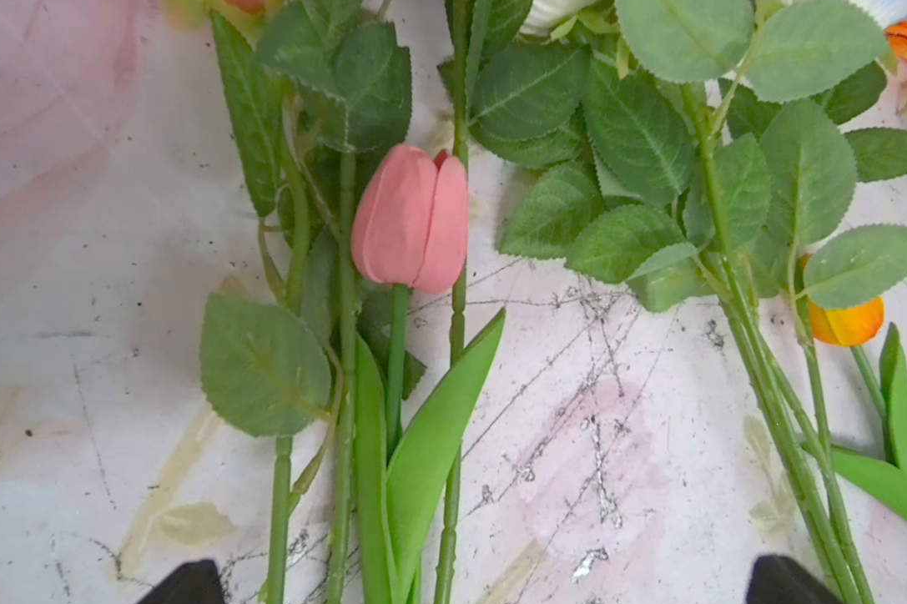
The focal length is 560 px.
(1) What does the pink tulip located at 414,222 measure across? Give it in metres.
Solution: ~0.036 metres
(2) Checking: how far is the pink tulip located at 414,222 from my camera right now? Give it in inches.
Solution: ~6.8 inches
